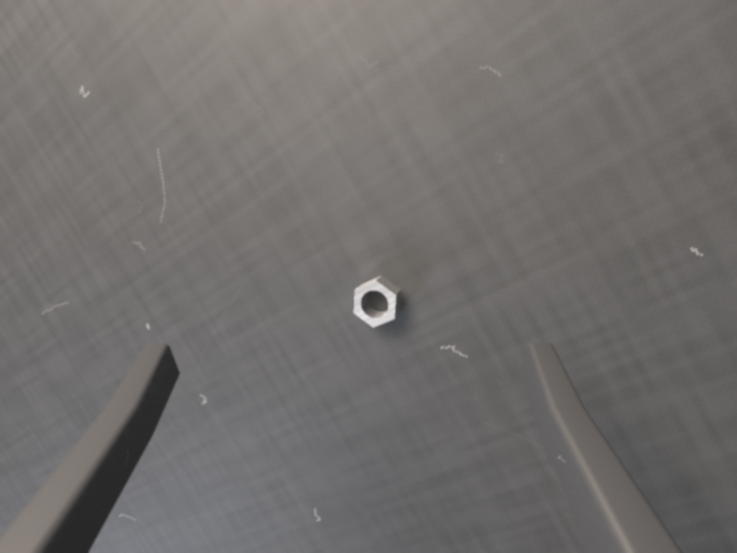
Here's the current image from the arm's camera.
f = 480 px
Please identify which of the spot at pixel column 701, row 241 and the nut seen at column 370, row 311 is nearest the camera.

The spot at pixel column 701, row 241.

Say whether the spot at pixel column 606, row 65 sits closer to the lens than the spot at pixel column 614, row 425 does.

Yes.

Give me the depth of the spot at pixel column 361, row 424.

203 millimetres.

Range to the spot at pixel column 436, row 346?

186 millimetres.

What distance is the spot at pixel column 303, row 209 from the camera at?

189 millimetres.

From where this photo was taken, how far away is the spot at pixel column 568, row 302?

168 millimetres.

